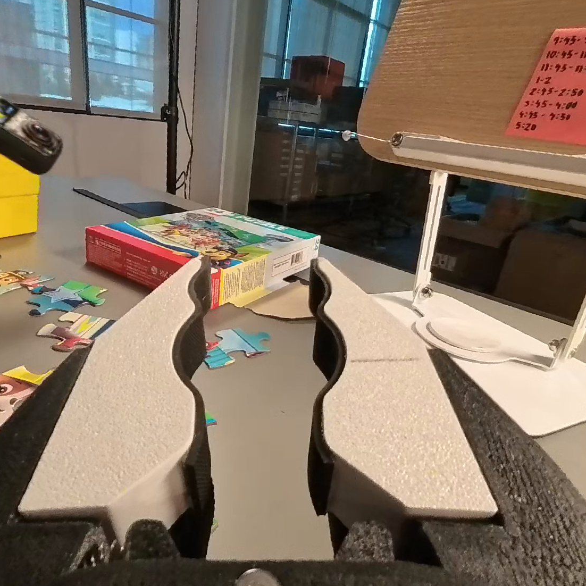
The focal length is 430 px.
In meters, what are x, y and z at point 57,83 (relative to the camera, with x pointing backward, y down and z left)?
(-2.876, -1.445, 1.647)

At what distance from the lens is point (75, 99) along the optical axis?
2.988m

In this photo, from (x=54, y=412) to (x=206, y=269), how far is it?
62mm

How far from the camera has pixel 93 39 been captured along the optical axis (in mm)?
2973

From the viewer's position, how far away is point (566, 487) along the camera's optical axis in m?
0.069

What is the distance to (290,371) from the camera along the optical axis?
319 millimetres

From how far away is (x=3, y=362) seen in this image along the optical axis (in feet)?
0.899

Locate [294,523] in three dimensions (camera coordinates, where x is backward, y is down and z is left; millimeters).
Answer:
(-198, 108, 1)

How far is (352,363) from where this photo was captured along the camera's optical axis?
0.298 feet

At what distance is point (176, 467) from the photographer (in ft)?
0.222

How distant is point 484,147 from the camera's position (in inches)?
13.19

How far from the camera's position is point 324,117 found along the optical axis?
4084 mm

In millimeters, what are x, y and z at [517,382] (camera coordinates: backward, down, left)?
(-347, 70, -172)
